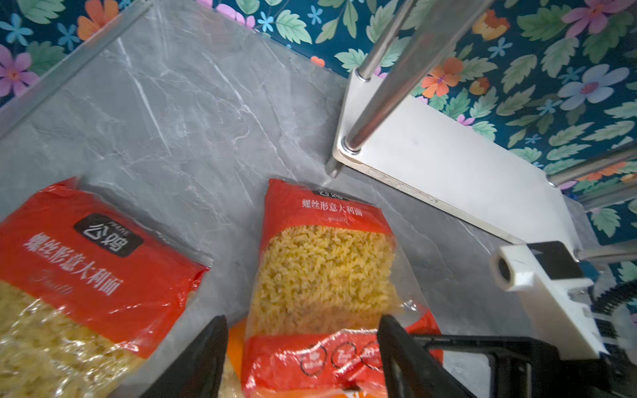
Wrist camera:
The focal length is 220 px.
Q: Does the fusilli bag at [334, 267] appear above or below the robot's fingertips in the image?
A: above
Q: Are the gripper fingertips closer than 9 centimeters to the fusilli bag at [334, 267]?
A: no
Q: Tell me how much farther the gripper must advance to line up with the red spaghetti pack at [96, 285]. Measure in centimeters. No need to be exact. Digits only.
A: 7
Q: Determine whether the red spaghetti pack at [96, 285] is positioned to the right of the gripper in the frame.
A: no
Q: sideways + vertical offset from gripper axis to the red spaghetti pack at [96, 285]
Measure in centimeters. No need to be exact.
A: left: 17, then down: 5
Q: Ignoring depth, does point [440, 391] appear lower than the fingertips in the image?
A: yes
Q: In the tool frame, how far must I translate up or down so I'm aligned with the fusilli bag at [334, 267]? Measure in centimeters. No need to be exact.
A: down: 6
